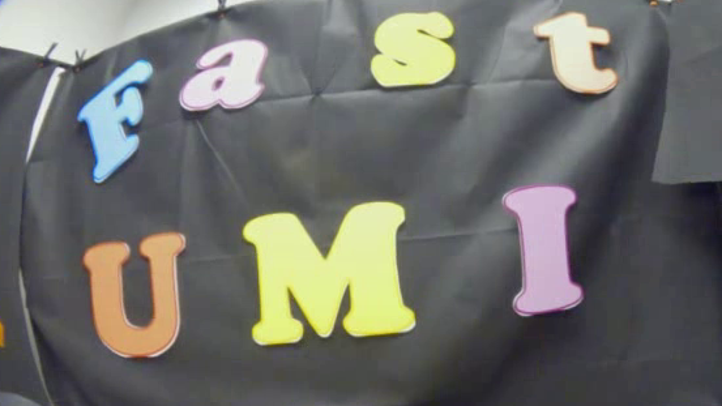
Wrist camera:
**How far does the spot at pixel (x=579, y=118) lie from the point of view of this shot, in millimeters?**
922mm

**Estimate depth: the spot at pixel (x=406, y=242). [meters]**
0.893m

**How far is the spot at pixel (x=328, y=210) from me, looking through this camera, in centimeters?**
92.9cm

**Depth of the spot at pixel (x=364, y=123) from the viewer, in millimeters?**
970mm

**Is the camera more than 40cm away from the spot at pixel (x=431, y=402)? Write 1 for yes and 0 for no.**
1

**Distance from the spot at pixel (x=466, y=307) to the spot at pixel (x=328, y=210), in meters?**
0.382m

